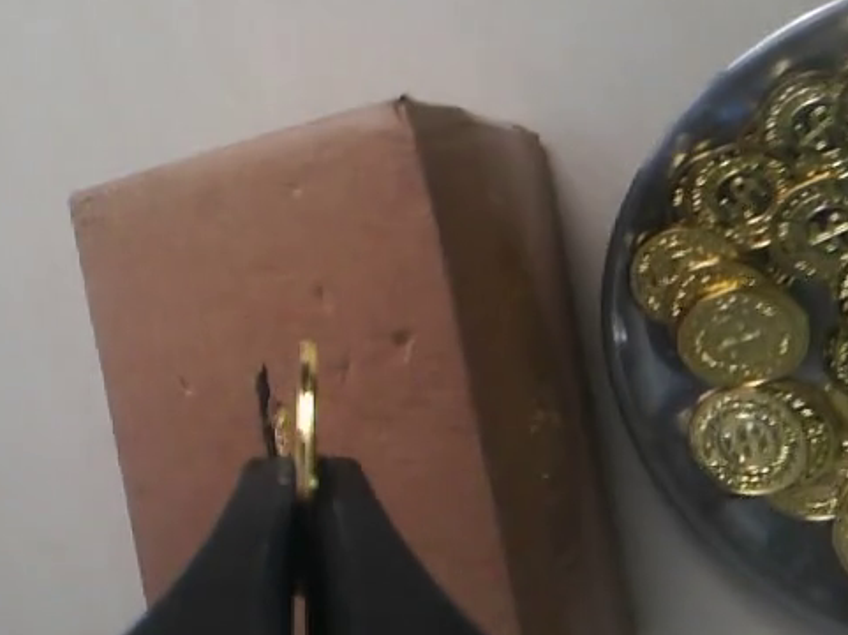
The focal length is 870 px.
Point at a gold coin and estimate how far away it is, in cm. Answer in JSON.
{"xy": [741, 334], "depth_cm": 27.9}
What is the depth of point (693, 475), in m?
0.289
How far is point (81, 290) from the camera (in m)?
0.450
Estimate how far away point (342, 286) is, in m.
0.243
